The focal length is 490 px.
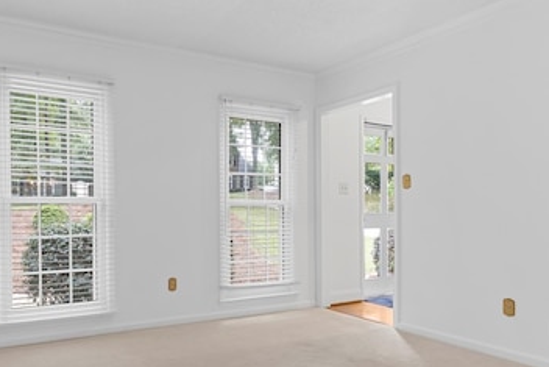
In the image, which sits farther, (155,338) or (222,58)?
(222,58)

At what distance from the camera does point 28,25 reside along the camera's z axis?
385 centimetres

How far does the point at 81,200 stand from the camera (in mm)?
4015

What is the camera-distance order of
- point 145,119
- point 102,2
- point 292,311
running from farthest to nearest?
point 292,311 → point 145,119 → point 102,2

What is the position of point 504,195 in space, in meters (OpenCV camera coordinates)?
(1.65, 0.10, 3.79)

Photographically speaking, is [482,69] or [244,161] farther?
[244,161]

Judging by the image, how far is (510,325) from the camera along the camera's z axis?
369 cm

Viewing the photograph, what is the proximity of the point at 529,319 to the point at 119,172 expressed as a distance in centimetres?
337

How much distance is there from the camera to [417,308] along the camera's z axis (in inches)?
172

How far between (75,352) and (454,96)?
11.8ft

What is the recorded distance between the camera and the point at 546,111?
3.58m

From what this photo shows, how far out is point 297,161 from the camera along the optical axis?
5.43 metres

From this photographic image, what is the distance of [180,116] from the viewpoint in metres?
4.65

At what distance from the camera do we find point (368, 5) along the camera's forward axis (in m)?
3.80

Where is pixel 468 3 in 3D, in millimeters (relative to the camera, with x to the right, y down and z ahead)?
(1398, -1307, 3853)

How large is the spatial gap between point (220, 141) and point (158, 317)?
5.93ft

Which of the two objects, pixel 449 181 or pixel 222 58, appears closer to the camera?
pixel 449 181

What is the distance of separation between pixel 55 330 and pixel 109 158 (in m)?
1.52

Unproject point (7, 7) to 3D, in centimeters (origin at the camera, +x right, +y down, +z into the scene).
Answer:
(-202, -133, 355)

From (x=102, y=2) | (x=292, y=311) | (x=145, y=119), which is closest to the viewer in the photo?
(x=102, y=2)

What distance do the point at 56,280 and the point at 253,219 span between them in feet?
6.76

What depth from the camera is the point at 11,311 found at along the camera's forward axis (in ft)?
12.0

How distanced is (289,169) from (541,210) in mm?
2500
